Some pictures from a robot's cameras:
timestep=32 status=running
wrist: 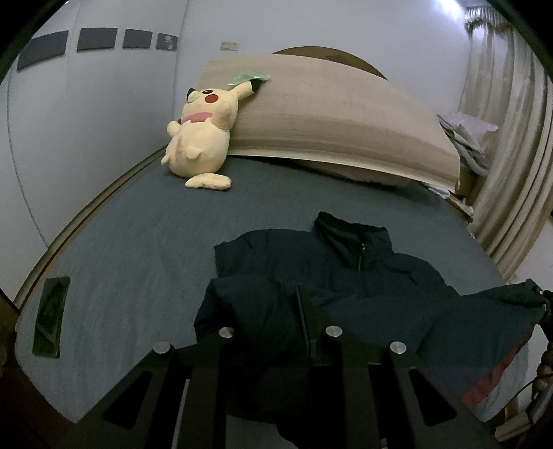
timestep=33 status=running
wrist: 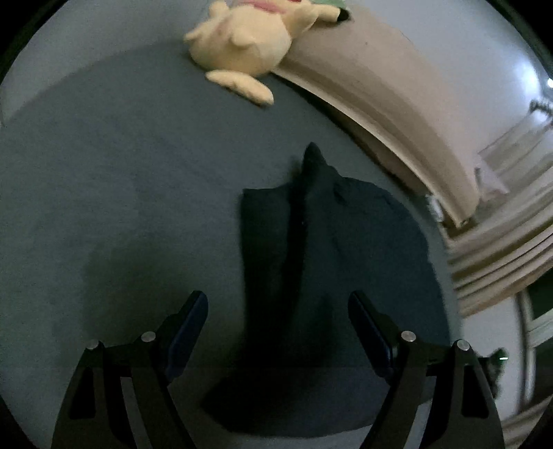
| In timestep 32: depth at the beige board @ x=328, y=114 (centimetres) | 58 |
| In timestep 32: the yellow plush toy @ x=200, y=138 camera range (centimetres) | 46 |
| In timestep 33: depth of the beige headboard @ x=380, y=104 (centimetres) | 43 |
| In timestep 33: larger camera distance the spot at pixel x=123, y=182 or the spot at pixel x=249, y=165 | spot at pixel x=249, y=165 |
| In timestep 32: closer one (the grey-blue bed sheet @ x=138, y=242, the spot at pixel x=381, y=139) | grey-blue bed sheet @ x=138, y=242 |
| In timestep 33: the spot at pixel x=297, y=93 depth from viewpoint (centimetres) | 46 |
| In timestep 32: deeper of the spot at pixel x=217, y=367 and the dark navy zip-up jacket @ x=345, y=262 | dark navy zip-up jacket @ x=345, y=262 |
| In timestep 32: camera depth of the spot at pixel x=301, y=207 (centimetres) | 52 |
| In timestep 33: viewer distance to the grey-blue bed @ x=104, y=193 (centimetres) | 12 |
